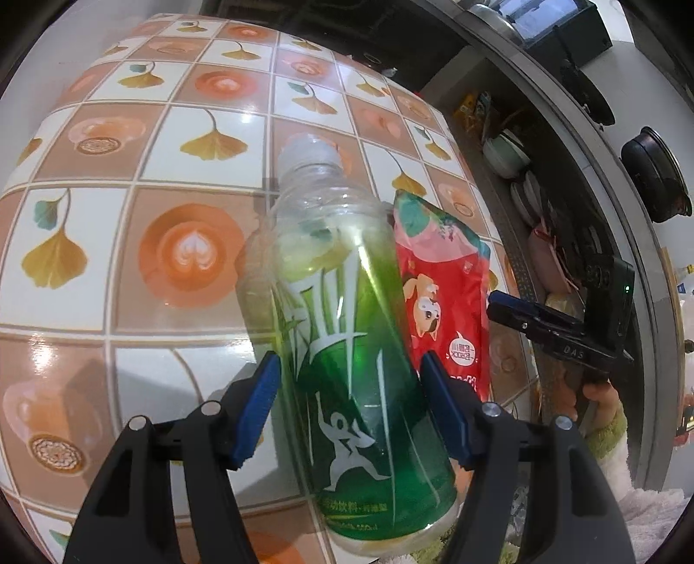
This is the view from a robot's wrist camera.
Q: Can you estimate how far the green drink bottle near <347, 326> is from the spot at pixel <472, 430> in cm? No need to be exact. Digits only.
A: 5
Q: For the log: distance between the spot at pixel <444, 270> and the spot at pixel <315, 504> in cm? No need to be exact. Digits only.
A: 16
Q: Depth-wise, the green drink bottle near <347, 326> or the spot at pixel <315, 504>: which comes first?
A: green drink bottle near <347, 326>
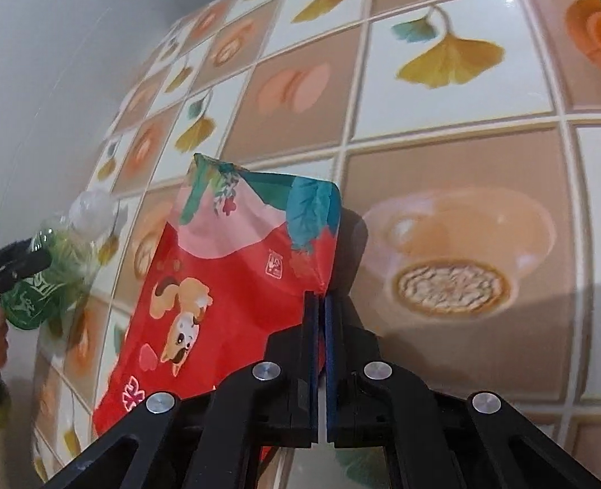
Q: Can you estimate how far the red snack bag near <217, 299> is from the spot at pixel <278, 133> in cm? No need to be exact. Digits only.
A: 10
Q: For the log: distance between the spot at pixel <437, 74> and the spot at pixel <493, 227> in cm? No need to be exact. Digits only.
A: 8
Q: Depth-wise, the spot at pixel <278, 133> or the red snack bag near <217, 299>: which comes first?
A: red snack bag near <217, 299>
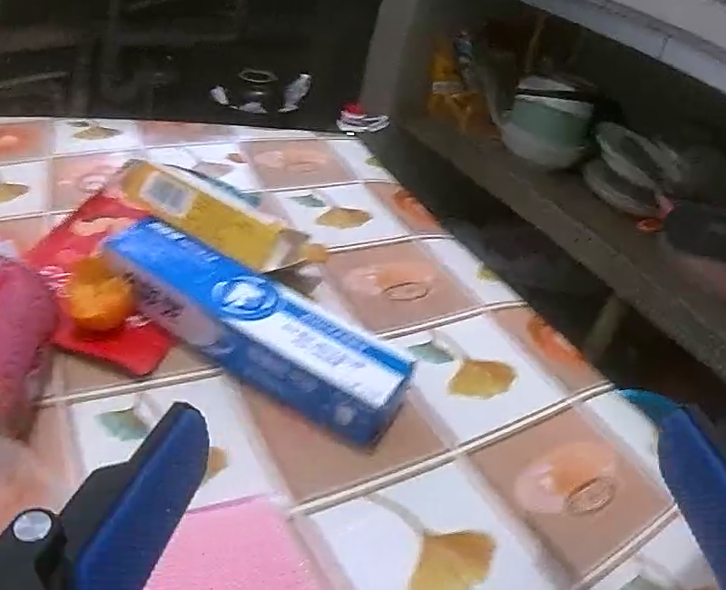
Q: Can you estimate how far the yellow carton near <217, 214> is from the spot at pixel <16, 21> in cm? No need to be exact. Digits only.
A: 134
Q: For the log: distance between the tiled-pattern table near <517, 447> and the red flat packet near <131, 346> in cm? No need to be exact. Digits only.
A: 23
